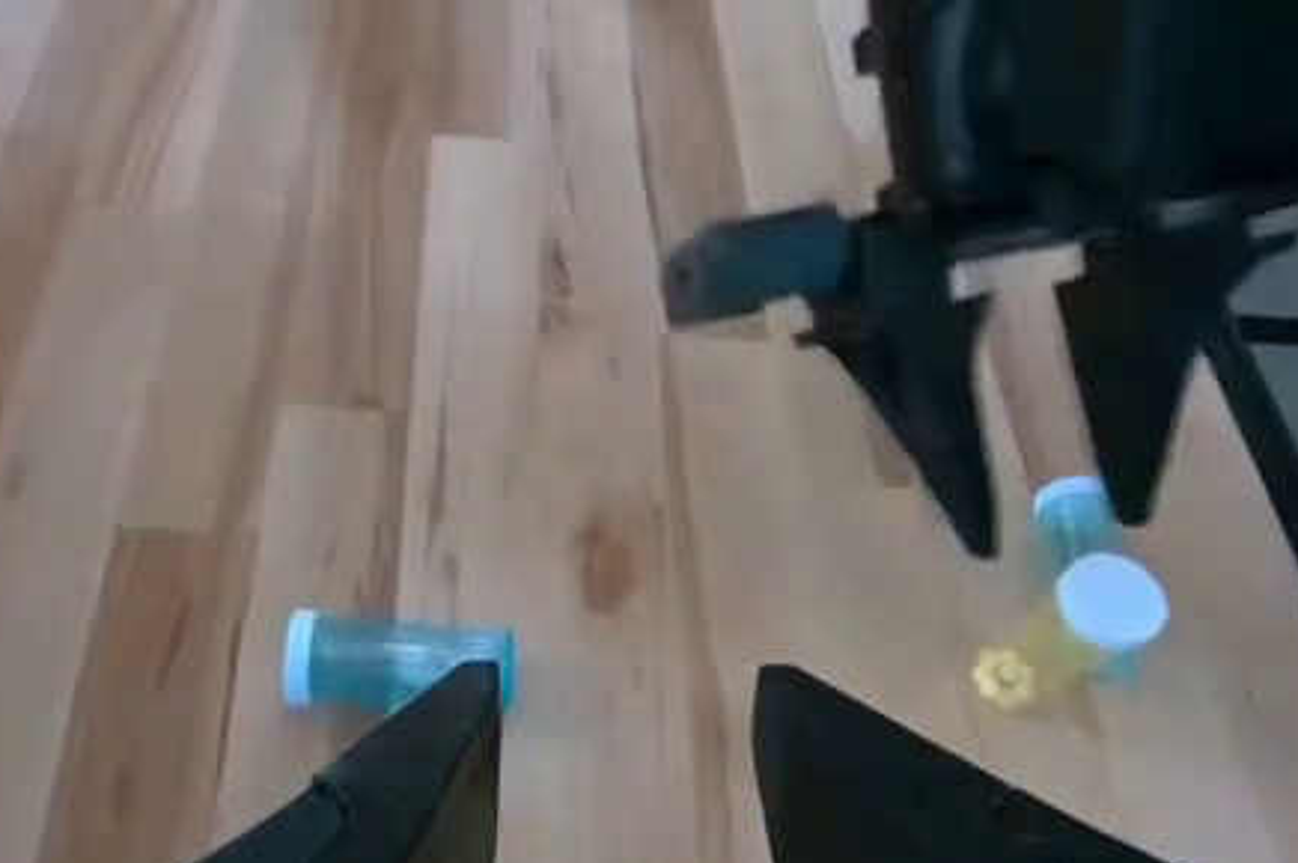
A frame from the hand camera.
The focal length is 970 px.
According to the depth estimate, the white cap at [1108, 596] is twenty-five centimetres from the camera.
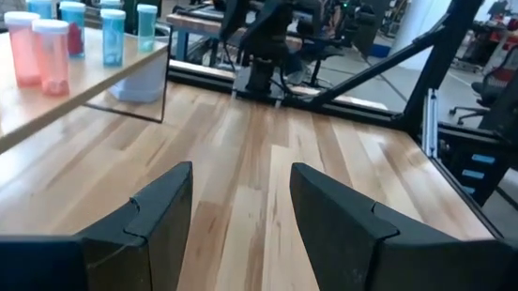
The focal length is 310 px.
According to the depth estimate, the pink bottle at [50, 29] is twenty-four centimetres from the camera.
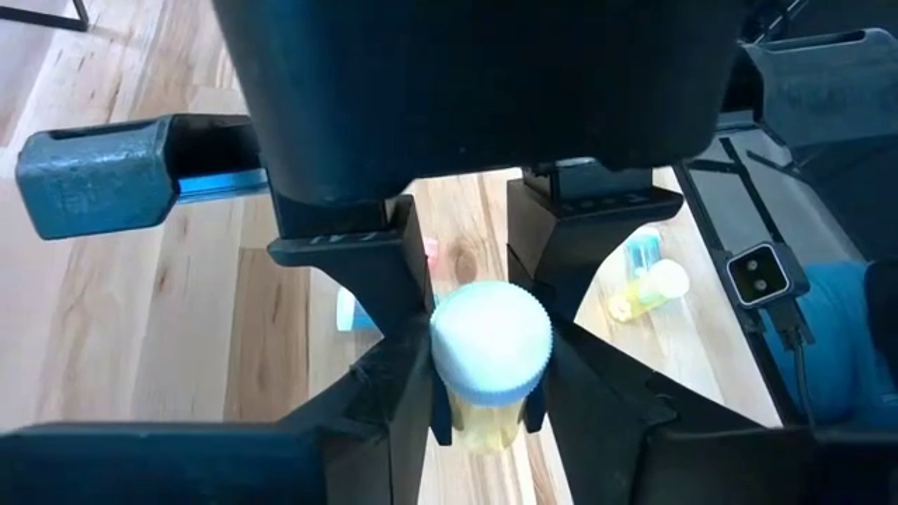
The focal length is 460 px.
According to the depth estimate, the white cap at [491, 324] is nine centimetres from the camera.
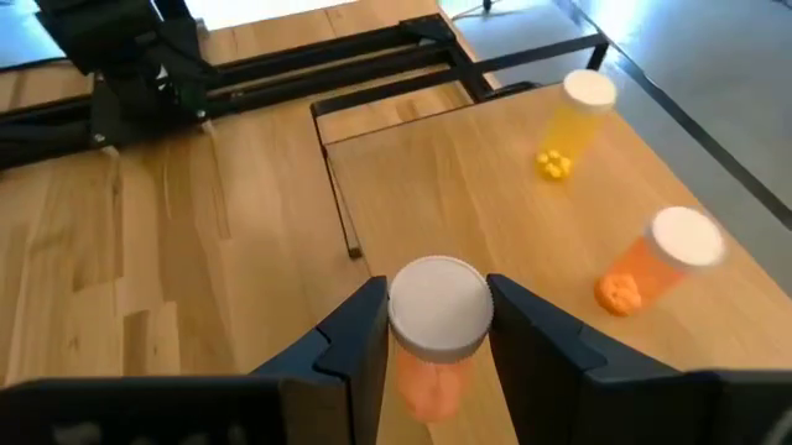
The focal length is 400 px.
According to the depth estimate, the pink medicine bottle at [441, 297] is ten centimetres from the camera.
